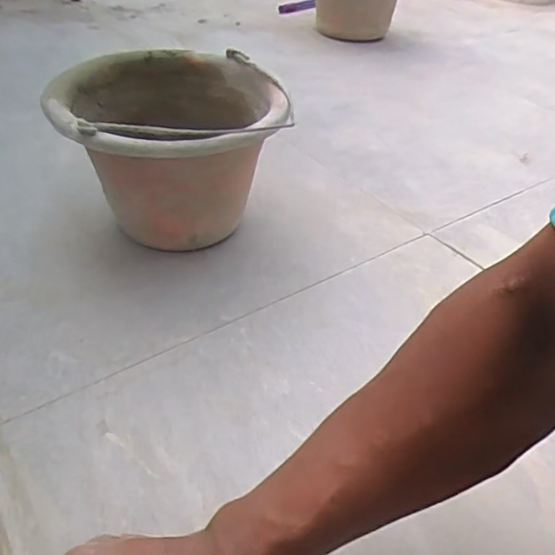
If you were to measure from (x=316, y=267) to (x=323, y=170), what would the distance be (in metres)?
0.22

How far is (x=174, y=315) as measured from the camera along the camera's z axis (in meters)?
0.51

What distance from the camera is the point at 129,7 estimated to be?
136.9cm

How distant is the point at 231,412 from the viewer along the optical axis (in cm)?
43.2

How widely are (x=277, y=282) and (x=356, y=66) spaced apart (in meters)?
0.76

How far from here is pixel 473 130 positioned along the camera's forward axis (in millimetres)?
904

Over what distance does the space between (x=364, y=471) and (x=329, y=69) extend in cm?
102.1

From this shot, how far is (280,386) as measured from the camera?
45.5cm

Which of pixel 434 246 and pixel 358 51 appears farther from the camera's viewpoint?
pixel 358 51

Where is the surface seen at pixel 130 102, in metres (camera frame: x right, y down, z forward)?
(-0.180, -0.215, 0.637)

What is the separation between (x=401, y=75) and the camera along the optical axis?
1120 millimetres

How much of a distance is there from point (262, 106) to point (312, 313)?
24.2cm

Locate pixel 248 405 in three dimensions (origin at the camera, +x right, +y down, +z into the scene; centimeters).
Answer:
(-2.4, 10.8, 43.8)

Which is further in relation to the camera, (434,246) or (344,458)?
(434,246)

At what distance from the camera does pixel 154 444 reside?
40.5cm

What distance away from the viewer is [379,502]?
0.878 feet

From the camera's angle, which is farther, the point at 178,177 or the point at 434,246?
the point at 434,246

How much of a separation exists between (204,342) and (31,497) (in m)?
0.19

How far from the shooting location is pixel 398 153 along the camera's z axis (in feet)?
2.67

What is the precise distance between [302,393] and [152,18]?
1.17 metres

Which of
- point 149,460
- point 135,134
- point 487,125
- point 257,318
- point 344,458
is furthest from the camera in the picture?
point 487,125

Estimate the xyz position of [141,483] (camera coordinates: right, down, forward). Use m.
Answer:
(-0.100, 0.151, 0.381)

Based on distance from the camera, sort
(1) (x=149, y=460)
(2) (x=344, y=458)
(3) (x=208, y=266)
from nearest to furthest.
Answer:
(2) (x=344, y=458), (1) (x=149, y=460), (3) (x=208, y=266)
